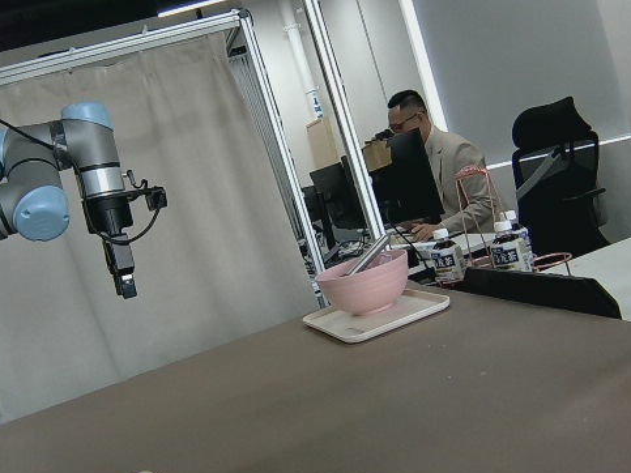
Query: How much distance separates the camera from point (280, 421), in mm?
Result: 805
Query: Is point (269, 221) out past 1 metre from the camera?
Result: Yes.
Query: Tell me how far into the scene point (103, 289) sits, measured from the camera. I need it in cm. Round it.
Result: 188
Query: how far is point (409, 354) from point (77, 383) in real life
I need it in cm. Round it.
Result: 130
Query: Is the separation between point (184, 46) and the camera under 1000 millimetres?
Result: No.
